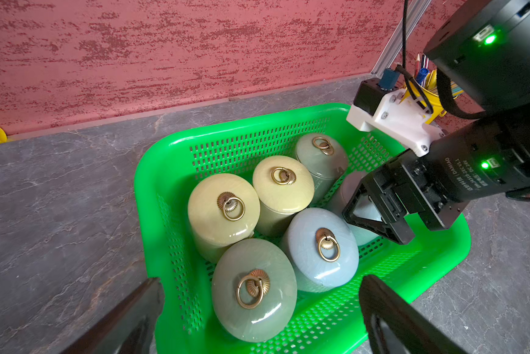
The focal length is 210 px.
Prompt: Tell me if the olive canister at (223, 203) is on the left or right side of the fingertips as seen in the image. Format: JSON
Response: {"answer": "left"}

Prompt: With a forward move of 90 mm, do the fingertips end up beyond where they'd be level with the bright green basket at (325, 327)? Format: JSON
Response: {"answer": true}

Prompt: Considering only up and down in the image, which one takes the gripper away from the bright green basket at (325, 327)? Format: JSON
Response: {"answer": "up"}

